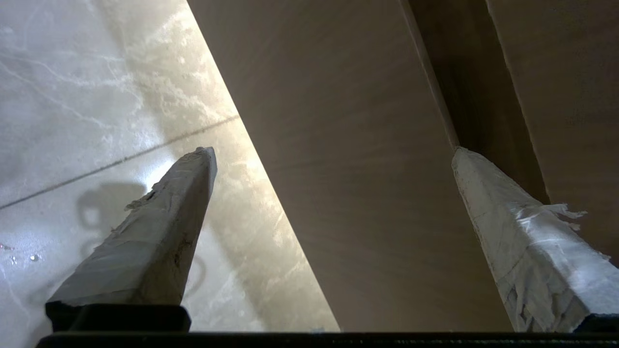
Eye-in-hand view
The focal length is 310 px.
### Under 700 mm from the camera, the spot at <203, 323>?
yep

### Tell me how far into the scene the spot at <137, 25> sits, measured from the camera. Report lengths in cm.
Estimated at 47.8 cm.

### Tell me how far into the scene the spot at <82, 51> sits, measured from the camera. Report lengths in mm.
I'd estimate 447 mm.

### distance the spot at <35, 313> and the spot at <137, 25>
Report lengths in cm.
Best guess: 42.5 cm.

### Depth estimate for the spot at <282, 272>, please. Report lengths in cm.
Looks like 54.1 cm.

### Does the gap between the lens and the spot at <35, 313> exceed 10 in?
yep

